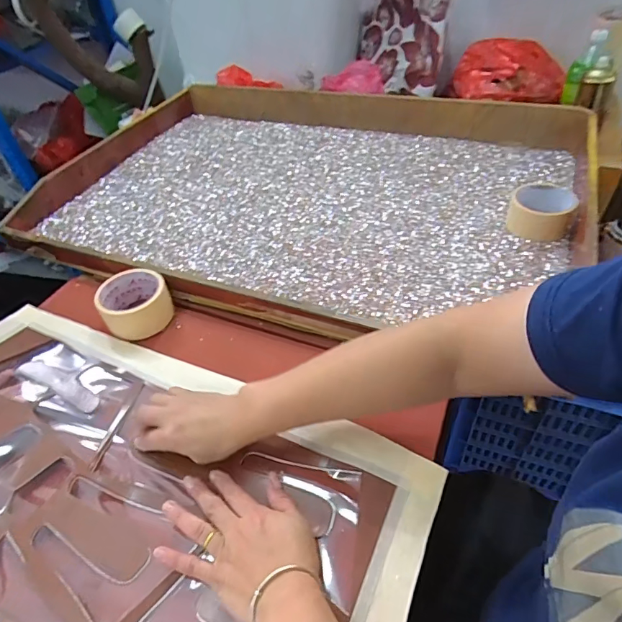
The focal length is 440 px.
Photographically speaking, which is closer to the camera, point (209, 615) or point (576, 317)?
point (576, 317)

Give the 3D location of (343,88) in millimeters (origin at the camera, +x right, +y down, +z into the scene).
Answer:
(75, -512, 1020)

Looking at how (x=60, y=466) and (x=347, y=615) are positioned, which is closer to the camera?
(x=347, y=615)

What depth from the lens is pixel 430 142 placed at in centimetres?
88.7

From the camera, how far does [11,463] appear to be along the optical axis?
1.483 ft

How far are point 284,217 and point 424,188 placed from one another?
252mm

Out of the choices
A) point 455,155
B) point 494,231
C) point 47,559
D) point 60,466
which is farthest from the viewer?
point 455,155

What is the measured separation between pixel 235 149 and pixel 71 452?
712 millimetres

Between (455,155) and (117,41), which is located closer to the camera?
(455,155)

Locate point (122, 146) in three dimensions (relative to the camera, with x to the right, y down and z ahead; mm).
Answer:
(-414, -361, 963)

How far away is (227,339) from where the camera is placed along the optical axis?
1.911ft

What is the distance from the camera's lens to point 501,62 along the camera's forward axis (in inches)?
42.67

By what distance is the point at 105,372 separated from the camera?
1.781ft

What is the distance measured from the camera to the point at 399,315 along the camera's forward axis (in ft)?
1.873

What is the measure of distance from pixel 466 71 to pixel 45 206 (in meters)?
1.033

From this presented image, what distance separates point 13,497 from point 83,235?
483 mm

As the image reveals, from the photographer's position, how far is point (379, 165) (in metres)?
0.862

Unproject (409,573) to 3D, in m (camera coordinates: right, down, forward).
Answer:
(0.085, 0.225, 0.375)

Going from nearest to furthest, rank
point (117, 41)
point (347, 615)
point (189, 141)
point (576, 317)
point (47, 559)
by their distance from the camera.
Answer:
point (576, 317)
point (347, 615)
point (47, 559)
point (189, 141)
point (117, 41)

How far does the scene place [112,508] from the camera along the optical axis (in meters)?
0.430

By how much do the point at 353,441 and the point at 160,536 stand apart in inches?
8.16

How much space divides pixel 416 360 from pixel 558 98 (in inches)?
40.37

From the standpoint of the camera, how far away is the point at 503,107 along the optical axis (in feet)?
2.696
